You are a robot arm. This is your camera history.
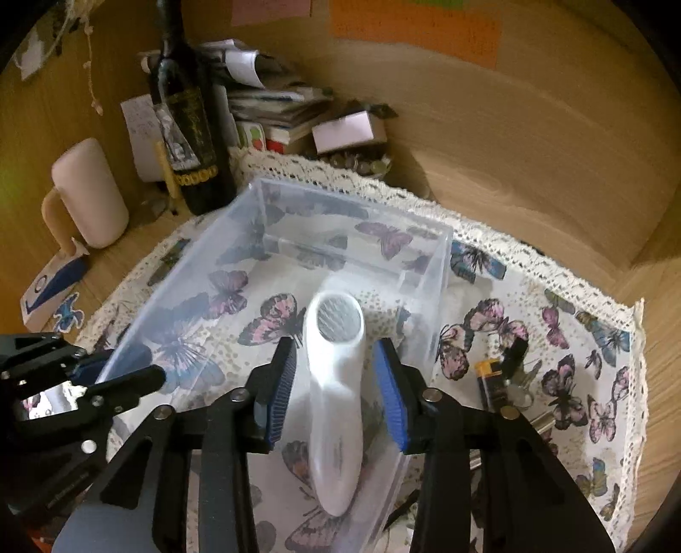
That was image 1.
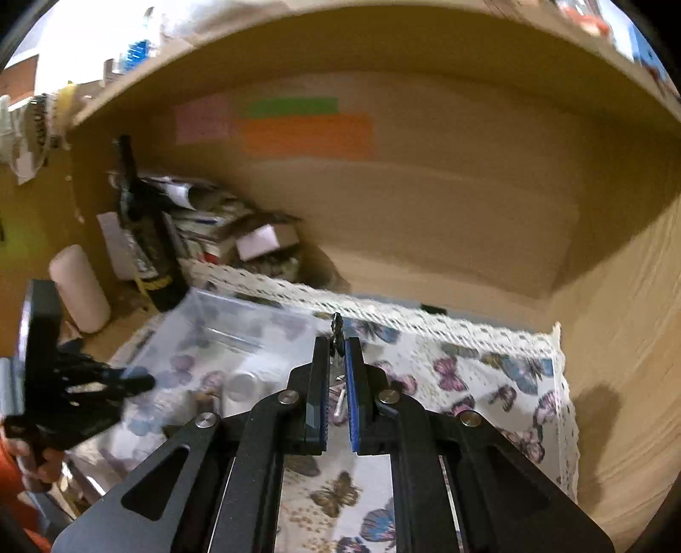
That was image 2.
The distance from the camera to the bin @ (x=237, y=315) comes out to 29.7 centimetres.
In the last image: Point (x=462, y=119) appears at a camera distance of 24.9 centimetres.
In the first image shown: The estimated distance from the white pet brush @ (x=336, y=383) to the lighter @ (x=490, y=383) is 12.4 centimetres.
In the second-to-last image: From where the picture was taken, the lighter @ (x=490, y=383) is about 16.9 centimetres away.
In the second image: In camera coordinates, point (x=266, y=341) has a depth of 32.6 centimetres.
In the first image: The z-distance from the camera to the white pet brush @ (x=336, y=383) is 14.9 centimetres.
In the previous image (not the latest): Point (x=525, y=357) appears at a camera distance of 18.7 centimetres.
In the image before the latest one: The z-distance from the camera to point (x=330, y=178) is 27.4 centimetres.
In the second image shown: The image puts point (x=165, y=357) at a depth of 27.4 centimetres.
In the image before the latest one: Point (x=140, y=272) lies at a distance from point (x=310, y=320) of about 21.0 centimetres.
